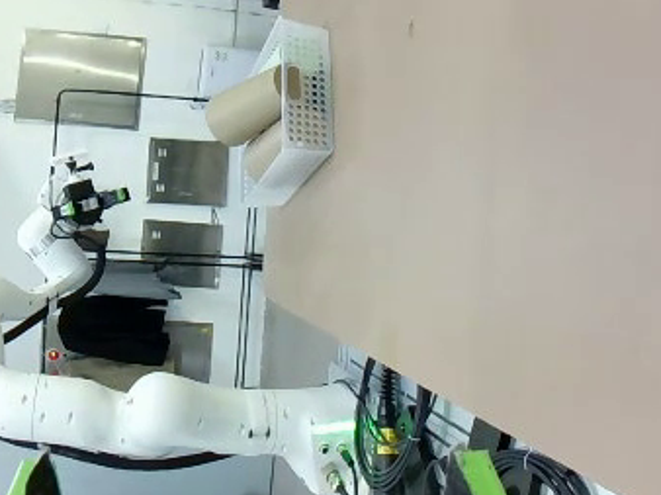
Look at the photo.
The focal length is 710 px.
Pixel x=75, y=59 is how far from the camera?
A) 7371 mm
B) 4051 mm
B
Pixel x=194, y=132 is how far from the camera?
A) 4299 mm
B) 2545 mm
A
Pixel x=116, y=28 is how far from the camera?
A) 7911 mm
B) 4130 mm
B
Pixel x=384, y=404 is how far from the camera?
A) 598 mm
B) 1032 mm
B
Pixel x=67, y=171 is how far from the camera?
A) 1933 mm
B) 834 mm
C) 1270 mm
C
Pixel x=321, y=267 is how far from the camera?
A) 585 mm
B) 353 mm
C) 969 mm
C
